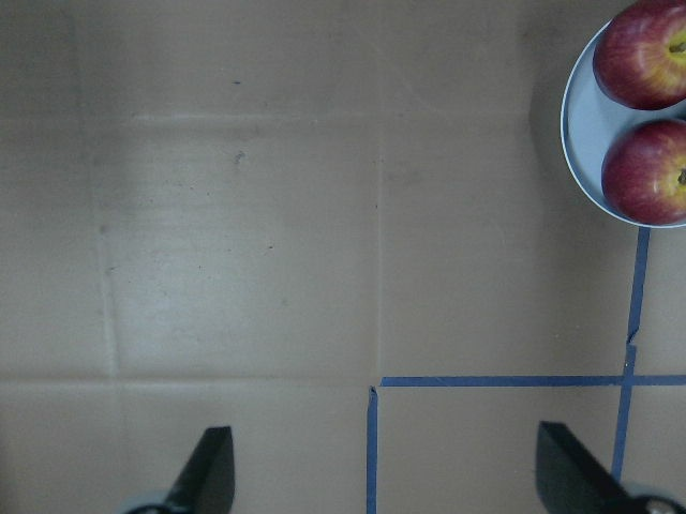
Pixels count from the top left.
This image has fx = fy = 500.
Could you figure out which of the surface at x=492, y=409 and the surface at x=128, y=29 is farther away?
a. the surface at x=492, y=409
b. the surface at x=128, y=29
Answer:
a.
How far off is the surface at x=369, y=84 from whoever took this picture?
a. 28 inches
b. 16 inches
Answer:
b.
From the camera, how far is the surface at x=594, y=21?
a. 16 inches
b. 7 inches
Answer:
a.
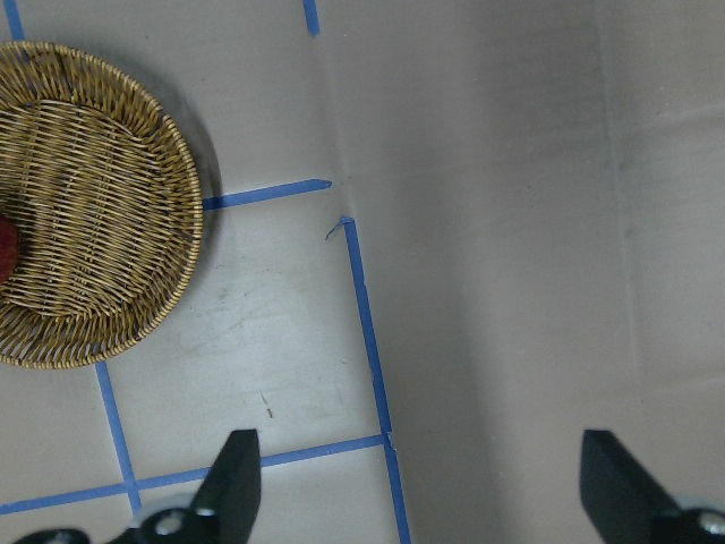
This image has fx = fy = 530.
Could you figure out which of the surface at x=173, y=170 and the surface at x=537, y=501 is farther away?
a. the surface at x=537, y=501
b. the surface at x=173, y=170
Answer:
a.
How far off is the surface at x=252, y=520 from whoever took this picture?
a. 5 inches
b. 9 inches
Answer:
a.
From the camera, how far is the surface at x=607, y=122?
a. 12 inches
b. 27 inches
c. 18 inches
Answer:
c.
